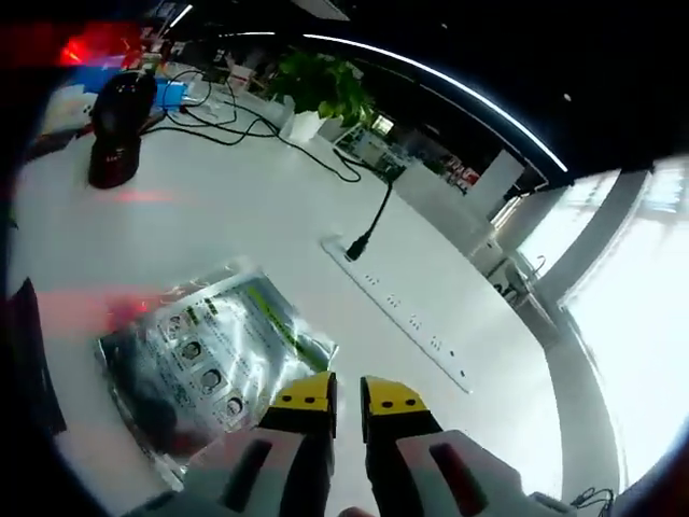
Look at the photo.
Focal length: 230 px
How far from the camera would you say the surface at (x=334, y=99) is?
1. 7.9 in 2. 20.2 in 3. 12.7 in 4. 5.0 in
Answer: 2. 20.2 in
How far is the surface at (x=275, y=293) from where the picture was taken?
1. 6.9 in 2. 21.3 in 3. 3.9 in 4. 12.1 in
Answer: 1. 6.9 in
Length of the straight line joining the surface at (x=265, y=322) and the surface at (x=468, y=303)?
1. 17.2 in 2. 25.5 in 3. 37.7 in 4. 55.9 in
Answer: 1. 17.2 in
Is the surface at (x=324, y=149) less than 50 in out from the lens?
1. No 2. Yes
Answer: 2. Yes
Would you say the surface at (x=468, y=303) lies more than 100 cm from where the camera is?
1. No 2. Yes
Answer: 1. No
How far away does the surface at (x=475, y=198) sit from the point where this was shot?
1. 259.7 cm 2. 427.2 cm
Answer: 2. 427.2 cm
